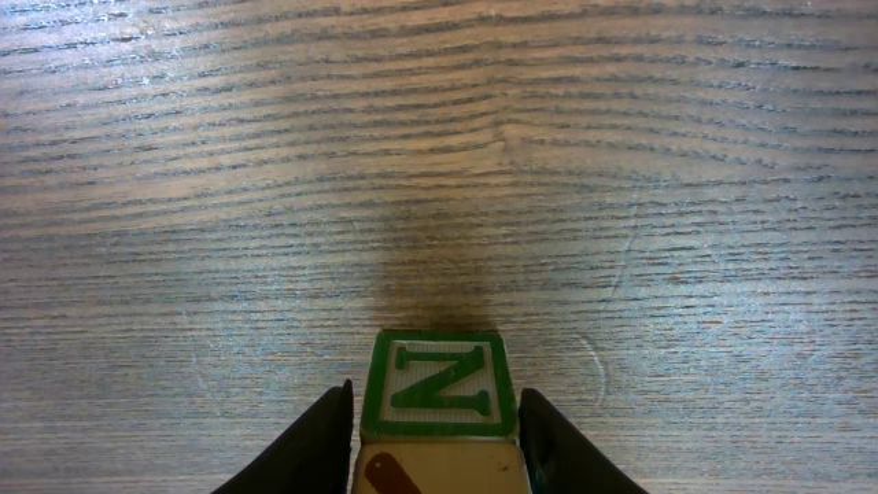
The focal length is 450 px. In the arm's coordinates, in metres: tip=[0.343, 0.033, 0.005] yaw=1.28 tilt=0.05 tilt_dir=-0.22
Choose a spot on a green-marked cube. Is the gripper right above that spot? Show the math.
Green-marked cube: at (441, 395)
Where the gripper would land: (433, 356)
Offset right in the picture ≈ 0.002 m
Offset up in the picture ≈ 0.011 m, ignoring height (the point only appears below the landing spot because of the viewpoint)
Picture right, in the arm's axes = (cos(yaw), sin(yaw)) = (cos(1.28), sin(1.28)) = (0.287, 0.958)
Picture up, in the arm's axes = (-sin(yaw), cos(yaw)) = (-0.958, 0.287)
Move = offset right × picture right + offset up × picture up = 0.002 × (0.287, 0.958) + 0.011 × (-0.958, 0.287) = (-0.010, 0.005) m
New position = tip + move = (0.343, 0.033) + (-0.010, 0.005) = (0.333, 0.038) m
Length of the move = √((-0.010)² + 0.005²) = 0.011 m
Lined up (within 0.02 m)? 0.011 < 0.02, so yes
